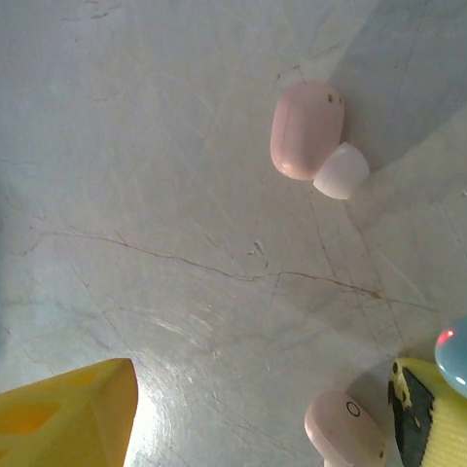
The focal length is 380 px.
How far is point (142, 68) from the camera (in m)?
0.12
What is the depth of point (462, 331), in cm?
7.1
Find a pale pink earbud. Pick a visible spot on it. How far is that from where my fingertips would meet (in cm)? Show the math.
Where the fingertips would meet: at (263, 379), depth ≈ 9.3 cm
Pale pink earbud: at (307, 151), depth ≈ 8.3 cm
Ahead = object depth − fingertip depth = 8.3 − 9.3 = -1.0 cm
Right of the fingertips ≈ 0.9 cm
Down from the fingertips ≈ -5.3 cm
Straight-line distance = √(ahead² + right² + down²) = √((-1.0)² + 0.9² + (-5.3)²) = 5.5 cm
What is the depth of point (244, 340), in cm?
12.0
